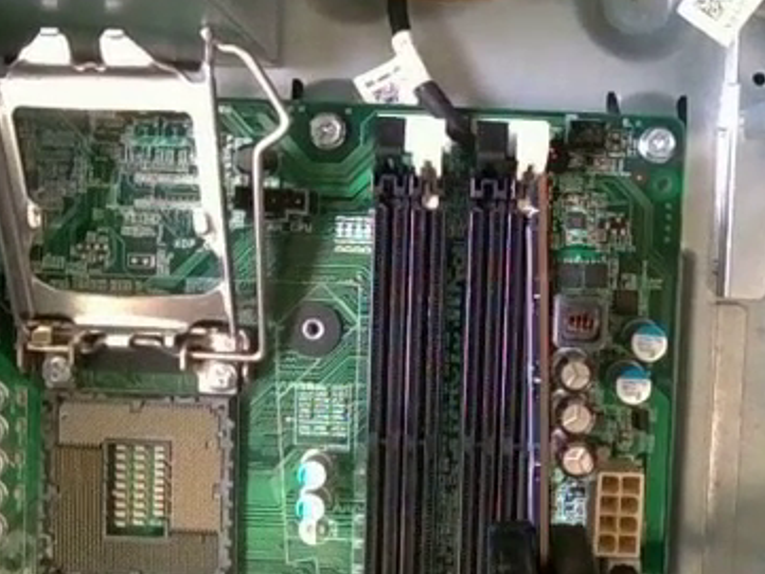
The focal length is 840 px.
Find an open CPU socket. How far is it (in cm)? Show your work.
Position in the image: (121, 492)
Edge pixels: (47, 489), (229, 489)
Apparent span = 229 − 47 = 182 px
Real span ≈ 4.0 cm
Depth = focal length × real span ÷ apparent span = 840 × 4.0 ÷ 182 = 18.5 cm
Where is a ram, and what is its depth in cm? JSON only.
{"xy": [539, 380], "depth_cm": 17.5}
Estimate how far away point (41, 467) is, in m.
0.18
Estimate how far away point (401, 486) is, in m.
0.18
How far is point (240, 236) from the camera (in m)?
0.18
